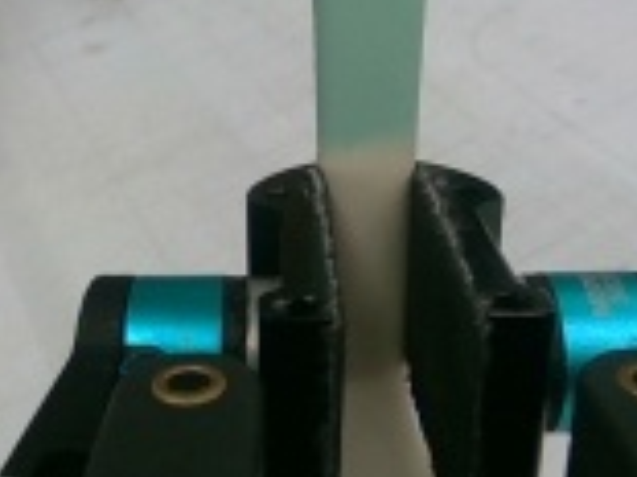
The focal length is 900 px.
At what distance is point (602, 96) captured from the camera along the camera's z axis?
337 millimetres

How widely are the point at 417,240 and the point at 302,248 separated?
0.018 metres

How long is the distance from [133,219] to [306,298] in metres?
0.249

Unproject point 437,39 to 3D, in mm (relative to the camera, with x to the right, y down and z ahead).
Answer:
(50, -85, 379)

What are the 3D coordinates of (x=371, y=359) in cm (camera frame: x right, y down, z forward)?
(0.6, 1.4, 10.9)

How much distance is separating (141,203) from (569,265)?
14.9cm

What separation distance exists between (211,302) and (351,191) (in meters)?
0.027

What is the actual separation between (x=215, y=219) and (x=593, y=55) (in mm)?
165

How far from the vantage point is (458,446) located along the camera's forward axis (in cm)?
8.1

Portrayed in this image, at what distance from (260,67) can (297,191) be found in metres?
0.288

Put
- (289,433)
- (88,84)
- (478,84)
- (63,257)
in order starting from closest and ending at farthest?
(289,433)
(63,257)
(478,84)
(88,84)

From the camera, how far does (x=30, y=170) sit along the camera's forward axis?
1.133 feet

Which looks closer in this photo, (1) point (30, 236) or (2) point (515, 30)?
(1) point (30, 236)

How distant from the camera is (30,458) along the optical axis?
6.7 cm

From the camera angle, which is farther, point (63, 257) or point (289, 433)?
point (63, 257)

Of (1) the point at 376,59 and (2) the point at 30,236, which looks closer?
(1) the point at 376,59

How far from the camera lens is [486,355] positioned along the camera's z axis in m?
0.073

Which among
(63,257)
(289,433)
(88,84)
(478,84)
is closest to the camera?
(289,433)

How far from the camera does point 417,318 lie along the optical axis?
10.0 centimetres

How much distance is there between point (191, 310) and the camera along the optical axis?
81 mm

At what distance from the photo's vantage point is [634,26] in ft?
1.210

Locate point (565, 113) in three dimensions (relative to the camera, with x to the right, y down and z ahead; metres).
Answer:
(0.090, -0.046, 0.333)

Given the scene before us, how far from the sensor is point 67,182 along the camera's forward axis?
13.27 inches
